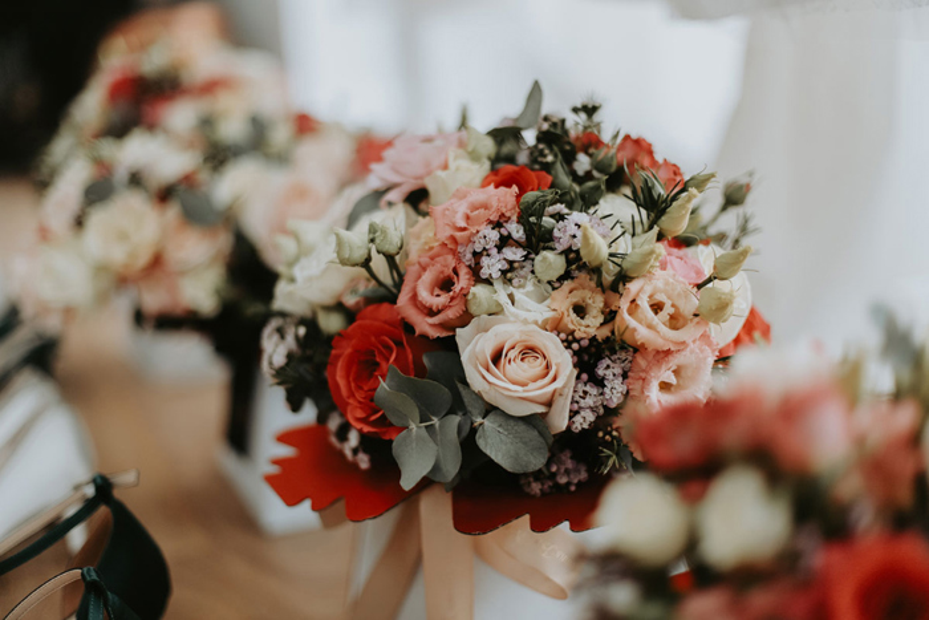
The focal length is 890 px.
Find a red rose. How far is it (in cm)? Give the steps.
Pixel: (372, 365)
Endpoints: (356, 428), (388, 304)
Apparent size = √((388 − 356)² + (428 − 304)²) = 128 px
Physical size ≈ 6.4 cm
Depth = focal length × physical size / apparent size = 890 × 6.4 / 128 = 44.5 cm
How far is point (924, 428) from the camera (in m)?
0.297
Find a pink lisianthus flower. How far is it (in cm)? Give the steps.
Pixel: (412, 163)
Endpoints: (372, 187), (463, 132)
Apparent size = √((463 − 372)² + (187 − 132)²) = 106 px
Physical size ≈ 6.0 cm
Depth = focal length × physical size / apparent size = 890 × 6.0 / 106 = 50.4 cm
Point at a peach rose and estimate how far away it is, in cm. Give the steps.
Pixel: (518, 368)
Endpoints: (461, 328), (570, 405)
Apparent size = √((570 − 461)² + (405 − 328)²) = 133 px
Physical size ≈ 6.2 cm
Depth = focal length × physical size / apparent size = 890 × 6.2 / 133 = 41.5 cm
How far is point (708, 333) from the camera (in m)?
0.425
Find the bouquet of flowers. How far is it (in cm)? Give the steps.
Pixel: (503, 320)
Endpoints: (268, 475), (746, 193)
Apparent size = √((746 − 268)² + (475 − 193)²) = 555 px
Physical size ≈ 27.4 cm
Depth = focal length × physical size / apparent size = 890 × 27.4 / 555 = 43.9 cm
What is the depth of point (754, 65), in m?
0.621
